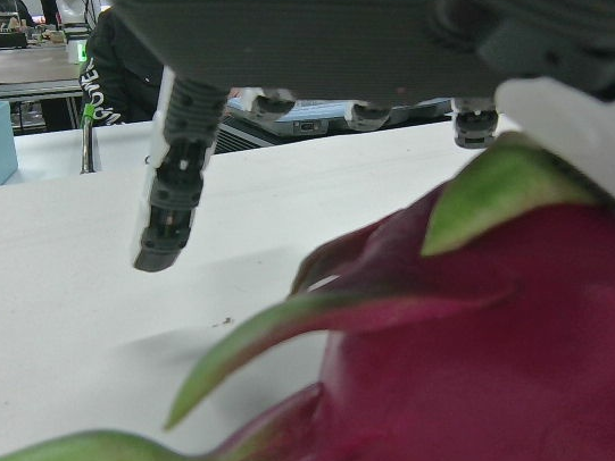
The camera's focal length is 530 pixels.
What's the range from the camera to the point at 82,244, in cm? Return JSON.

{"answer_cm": 34.8}

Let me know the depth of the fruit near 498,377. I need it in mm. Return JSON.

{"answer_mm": 96}

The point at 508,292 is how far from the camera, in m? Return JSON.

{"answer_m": 0.095}

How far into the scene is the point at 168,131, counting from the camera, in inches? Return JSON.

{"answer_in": 5.3}

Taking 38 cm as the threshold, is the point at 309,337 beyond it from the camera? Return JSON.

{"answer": false}

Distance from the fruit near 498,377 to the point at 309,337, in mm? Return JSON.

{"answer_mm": 147}

